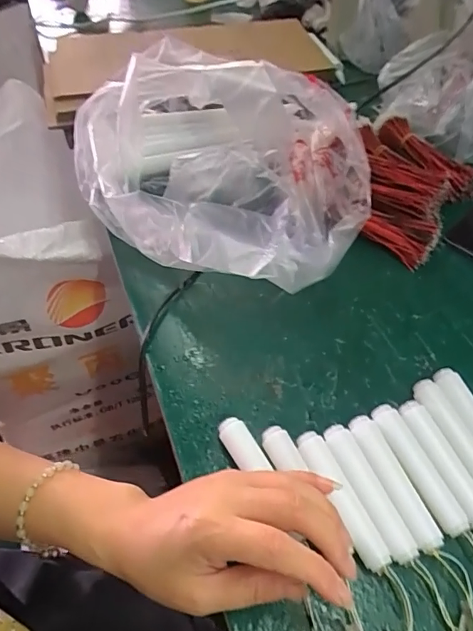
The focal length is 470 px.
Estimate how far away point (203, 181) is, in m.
0.411
